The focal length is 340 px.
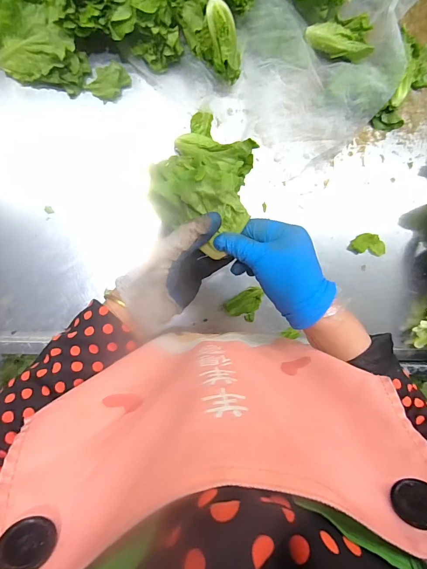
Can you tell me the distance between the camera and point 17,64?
18.15 inches

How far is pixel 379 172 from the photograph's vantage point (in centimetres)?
56.9

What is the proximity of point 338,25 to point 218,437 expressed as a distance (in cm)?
59.3

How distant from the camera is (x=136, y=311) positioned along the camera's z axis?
0.330 m

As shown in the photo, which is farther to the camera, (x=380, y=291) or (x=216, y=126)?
(x=380, y=291)

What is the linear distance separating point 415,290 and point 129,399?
560mm

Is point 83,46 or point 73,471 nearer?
point 73,471

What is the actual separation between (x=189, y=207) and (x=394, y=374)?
255mm

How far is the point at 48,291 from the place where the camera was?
19.58 inches

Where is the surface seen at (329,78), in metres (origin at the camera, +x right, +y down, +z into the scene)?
(0.177, -0.314, 0.515)

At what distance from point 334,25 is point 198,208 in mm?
403

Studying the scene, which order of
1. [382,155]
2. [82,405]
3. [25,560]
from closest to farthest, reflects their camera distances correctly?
[25,560]
[82,405]
[382,155]

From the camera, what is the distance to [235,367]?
0.248 meters

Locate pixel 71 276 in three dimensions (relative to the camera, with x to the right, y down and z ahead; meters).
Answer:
(-0.210, -0.012, 0.502)

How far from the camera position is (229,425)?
175 millimetres

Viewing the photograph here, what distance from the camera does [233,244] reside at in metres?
0.336

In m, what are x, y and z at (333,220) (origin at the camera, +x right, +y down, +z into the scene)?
(0.199, -0.106, 0.562)

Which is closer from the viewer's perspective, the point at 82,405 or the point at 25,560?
the point at 25,560

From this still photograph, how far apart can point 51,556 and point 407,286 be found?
63.6 centimetres

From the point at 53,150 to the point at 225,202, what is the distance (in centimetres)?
31.7

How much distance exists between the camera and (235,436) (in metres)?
0.168

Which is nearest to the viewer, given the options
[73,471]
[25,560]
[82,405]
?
[25,560]

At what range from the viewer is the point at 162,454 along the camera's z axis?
0.565ft
